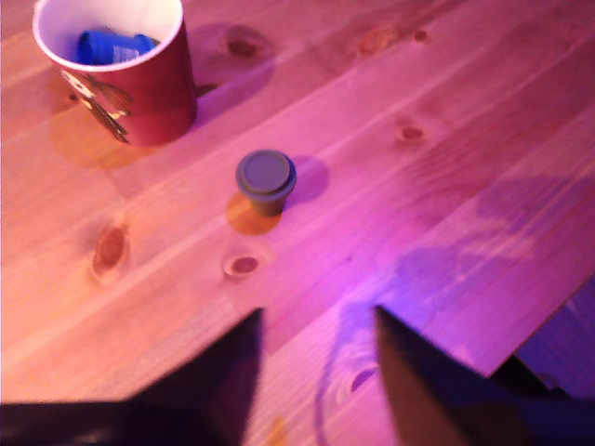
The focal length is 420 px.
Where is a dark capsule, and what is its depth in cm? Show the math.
Position in the image: (267, 181)
Endpoints: (238, 165), (290, 193)
Apparent size = √((290 - 238)² + (193 - 165)²) = 59 px
Real size ≈ 3.4 cm
Distance = focal length · real size / apparent size = 420 · 3.4 / 59 = 24.2 cm
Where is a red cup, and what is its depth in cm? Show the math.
Position in the image: (150, 93)
Endpoints: (60, 72), (192, 72)
Apparent size = 192 - 60 = 132 px
Real size ≈ 7.6 cm
Distance = focal length · real size / apparent size = 420 · 7.6 / 132 = 24.2 cm
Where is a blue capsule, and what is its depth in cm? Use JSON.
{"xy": [114, 45], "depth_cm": 26.4}
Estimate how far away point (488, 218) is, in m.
0.286
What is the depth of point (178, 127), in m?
0.292
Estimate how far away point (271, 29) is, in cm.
35.0
